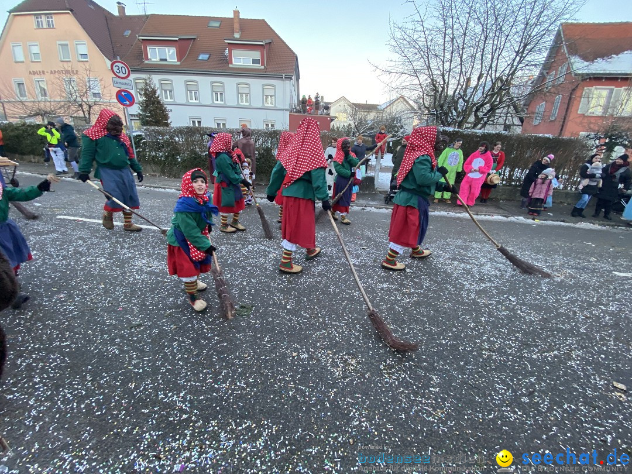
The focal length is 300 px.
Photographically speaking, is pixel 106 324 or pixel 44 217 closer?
pixel 106 324

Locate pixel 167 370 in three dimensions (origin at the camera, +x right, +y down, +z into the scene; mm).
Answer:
(-1221, 1096, 2447)

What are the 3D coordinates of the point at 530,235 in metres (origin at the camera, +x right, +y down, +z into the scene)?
(4.72, -0.03, 6.58)

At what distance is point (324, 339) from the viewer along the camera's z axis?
2914 mm

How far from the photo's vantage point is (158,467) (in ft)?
5.74

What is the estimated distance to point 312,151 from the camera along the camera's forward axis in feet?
12.5

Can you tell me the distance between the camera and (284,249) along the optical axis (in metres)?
4.20

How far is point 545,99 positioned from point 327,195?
15772 mm

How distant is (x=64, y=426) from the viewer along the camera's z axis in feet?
6.43

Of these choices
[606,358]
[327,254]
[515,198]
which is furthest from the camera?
[515,198]

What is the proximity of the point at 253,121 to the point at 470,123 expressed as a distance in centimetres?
1900

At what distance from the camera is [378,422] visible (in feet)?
6.86

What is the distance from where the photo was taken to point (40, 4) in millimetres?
26078

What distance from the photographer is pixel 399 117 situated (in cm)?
1566

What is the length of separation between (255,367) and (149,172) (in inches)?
423

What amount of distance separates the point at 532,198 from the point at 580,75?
38.4 ft

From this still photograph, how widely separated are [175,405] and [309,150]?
3.01m

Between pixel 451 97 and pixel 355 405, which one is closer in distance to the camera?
pixel 355 405

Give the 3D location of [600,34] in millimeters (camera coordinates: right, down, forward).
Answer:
(21631, -15406, 22688)

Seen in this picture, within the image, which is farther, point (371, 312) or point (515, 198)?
point (515, 198)

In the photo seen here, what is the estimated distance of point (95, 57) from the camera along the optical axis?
25984 millimetres

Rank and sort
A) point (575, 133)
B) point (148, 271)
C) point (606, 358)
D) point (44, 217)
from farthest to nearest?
point (575, 133)
point (44, 217)
point (148, 271)
point (606, 358)

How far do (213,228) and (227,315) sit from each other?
3.31m
